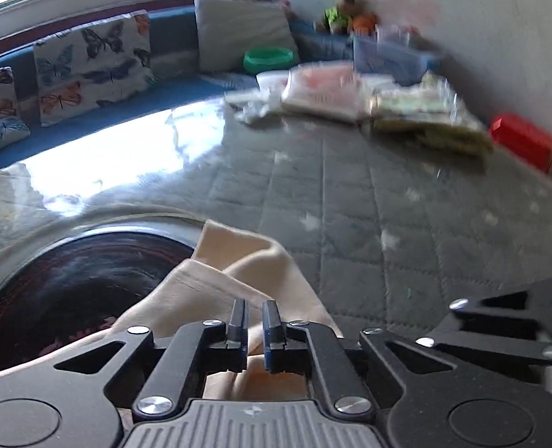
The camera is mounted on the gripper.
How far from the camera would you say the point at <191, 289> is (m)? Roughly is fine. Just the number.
0.21
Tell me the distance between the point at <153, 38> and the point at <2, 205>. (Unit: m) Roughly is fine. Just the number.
1.60
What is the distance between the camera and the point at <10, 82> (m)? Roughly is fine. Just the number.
1.15
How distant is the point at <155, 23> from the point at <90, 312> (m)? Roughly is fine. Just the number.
1.79
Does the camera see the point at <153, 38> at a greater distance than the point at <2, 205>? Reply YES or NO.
YES
